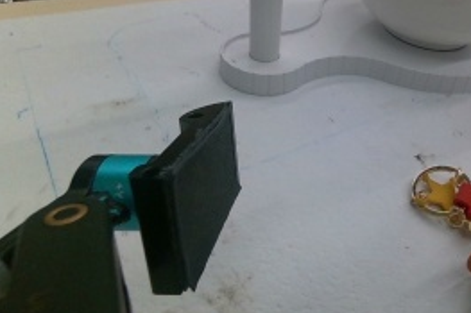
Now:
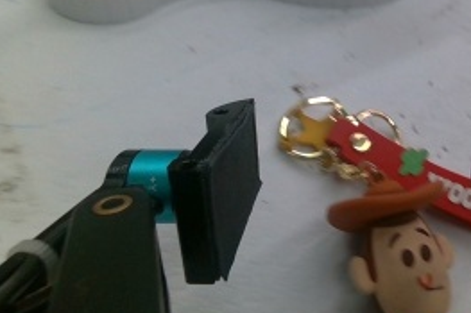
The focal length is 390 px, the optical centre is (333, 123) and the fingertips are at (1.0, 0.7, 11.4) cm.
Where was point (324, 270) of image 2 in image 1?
[464, 309]
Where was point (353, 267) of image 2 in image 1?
out of view
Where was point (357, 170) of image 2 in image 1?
out of view
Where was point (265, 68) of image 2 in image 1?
[391, 139]
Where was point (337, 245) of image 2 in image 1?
out of view
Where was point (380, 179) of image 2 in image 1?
out of view
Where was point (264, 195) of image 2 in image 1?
[406, 242]
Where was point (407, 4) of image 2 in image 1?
out of view
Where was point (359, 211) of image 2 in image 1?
out of view
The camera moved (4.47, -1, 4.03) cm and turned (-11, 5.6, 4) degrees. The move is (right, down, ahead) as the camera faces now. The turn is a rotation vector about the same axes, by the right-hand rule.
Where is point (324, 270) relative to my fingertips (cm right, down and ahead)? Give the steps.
In image 1: (464, 309)
Lens distortion: small
Without the rotation = (464, 309) rotated by (11, -5.6, -4) degrees = (425, 213)
Shift in x = 425 - 324 = 101 px
Pixels from centre = 425 - 333 = 92 px
Depth = (focal length * move right - pixels from centre * move ahead) / shift = (390 * 4.47 - 92 * 4.03) / 101 = (1743.3 - 370.76) / 101 = 1372.54 / 101 = 13.6 cm
Right of the camera = (x - centre x) * depth / focal length = (324 - 333) * 13.6 / 390 = -0.3 cm
Down from the camera = (y - centre y) * depth / focal length = (270 - 123) * 13.6 / 390 = 5.1 cm
From the fingertips = (right, down, depth) - fingertips = (-0.3, 5.1, 13.6) - (1.0, 0.7, 11.4) = (-1.3, 4.4, 2.2) cm
Between the fingers? no
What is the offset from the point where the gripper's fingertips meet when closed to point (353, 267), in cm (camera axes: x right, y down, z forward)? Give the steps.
In image 1: out of view, so can't triangulate
Depth by eye ~ 12.2 cm
Right of the camera = (x - centre x) * depth / focal length = (353 - 333) * 12.2 / 390 = 0.6 cm
Down from the camera = (y - centre y) * depth / focal length = (267 - 123) * 12.2 / 390 = 4.5 cm
From the fingertips = (right, down, depth) - fingertips = (0.6, 4.5, 12.2) - (1.0, 0.7, 11.4) = (-0.4, 3.8, 0.8) cm
Between the fingers? no
